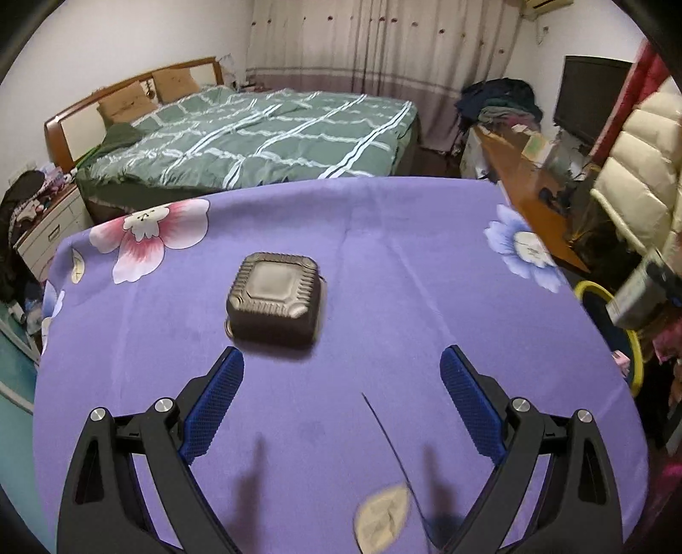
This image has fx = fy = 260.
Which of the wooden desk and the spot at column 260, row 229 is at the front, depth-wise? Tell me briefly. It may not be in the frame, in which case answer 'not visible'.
Closer: the spot at column 260, row 229

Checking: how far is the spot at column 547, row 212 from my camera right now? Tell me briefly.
The depth is 28.6 inches.

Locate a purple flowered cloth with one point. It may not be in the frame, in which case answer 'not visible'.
column 383, row 255

